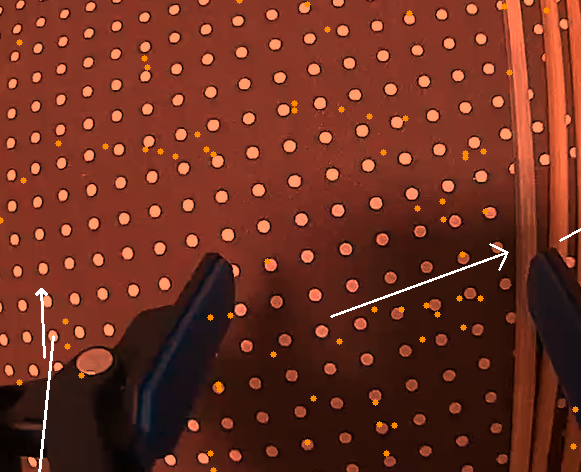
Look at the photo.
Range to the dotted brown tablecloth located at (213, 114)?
The camera is separated from the dotted brown tablecloth located at (213, 114) by 16.3 cm.

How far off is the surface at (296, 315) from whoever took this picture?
Measured from the camera, the surface at (296, 315) is 15.7 cm away.

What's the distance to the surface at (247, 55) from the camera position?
Relative to the camera, the surface at (247, 55) sits at a depth of 16.4 cm.

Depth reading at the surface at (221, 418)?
The surface at (221, 418) lies at roughly 15.7 cm from the camera.

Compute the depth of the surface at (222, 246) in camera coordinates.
From where the picture was taken, the surface at (222, 246) is about 16.0 cm away.

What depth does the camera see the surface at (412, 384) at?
The z-distance from the camera to the surface at (412, 384) is 15.4 cm.

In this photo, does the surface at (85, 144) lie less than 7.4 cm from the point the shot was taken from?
no

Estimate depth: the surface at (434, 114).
The image puts the surface at (434, 114) at a depth of 15.8 cm.

